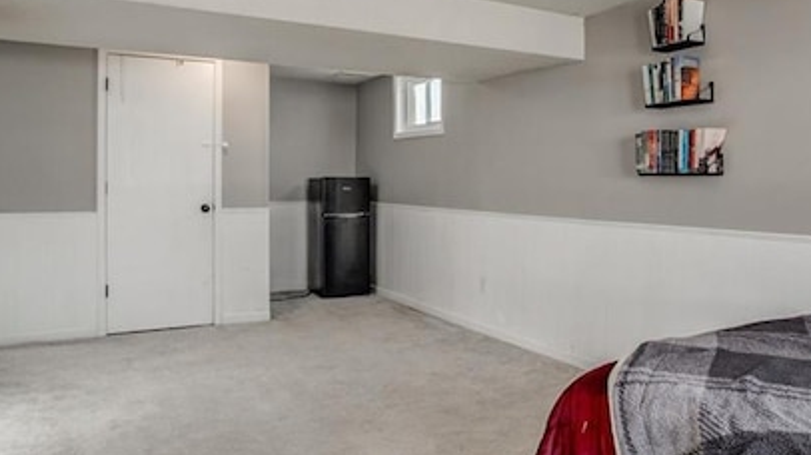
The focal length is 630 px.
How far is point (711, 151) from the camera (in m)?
3.203
